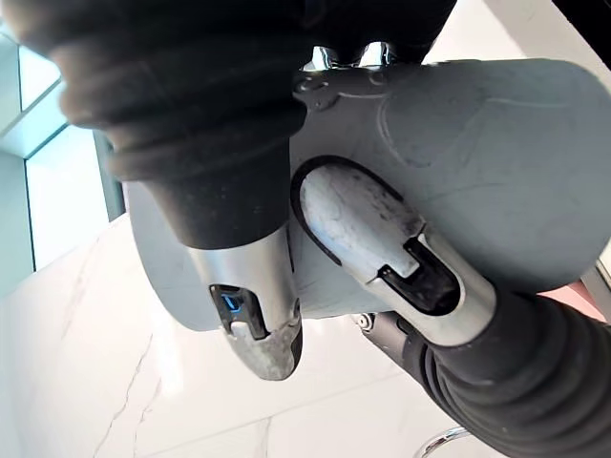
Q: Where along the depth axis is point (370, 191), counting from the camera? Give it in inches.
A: 2.7
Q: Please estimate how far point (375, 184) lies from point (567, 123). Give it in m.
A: 0.063
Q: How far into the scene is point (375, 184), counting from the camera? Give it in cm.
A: 7.0
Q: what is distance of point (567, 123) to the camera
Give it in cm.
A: 8.3
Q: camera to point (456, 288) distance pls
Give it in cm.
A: 6.8
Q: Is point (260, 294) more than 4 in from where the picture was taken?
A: No.
